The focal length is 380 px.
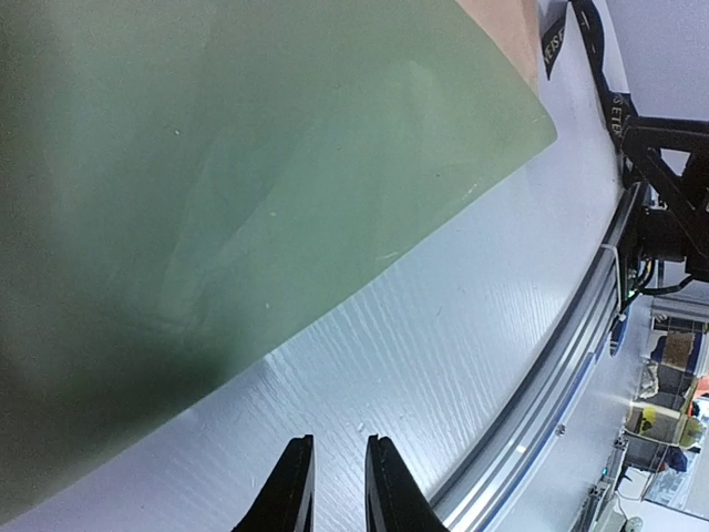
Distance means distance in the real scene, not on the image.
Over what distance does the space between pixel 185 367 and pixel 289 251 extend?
4.9 centimetres

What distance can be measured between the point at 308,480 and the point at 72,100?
0.369 ft

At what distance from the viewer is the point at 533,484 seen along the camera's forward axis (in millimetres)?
273

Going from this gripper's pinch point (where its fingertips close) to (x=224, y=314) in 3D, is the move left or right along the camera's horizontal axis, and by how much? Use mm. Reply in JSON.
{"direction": "left", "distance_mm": 36}

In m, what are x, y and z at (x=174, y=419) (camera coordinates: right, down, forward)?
(-0.052, 0.049, 0.101)

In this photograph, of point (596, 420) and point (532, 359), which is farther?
point (596, 420)

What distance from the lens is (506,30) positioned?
0.185 metres

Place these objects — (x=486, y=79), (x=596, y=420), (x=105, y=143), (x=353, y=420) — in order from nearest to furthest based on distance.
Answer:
(x=105, y=143), (x=353, y=420), (x=486, y=79), (x=596, y=420)

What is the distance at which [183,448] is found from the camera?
103mm

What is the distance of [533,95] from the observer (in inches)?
8.09

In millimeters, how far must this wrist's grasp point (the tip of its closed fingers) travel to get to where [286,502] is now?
34

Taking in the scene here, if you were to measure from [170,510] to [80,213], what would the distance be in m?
0.101

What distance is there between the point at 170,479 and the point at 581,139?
13.70 inches

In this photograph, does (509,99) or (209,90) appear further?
(509,99)

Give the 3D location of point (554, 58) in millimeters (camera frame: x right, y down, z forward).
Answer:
(156, -150, 225)

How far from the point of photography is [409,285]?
153mm

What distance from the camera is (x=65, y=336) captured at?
0.080 meters

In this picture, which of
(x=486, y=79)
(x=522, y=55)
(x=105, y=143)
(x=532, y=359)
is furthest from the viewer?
(x=532, y=359)

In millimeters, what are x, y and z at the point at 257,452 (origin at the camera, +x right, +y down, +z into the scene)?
(-31, 68, 119)

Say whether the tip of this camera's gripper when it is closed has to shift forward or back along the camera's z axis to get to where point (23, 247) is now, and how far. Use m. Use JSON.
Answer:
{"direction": "back", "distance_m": 0.022}

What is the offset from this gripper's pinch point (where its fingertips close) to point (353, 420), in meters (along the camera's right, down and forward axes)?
(0.003, 0.014, 0.050)

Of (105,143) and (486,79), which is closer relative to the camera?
(105,143)

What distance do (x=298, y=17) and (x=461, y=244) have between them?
12.0cm

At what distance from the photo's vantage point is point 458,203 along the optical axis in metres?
0.167

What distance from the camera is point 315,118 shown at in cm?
11.8

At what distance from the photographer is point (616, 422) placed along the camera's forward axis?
50.5 cm

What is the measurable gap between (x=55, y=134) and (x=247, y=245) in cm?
6.4
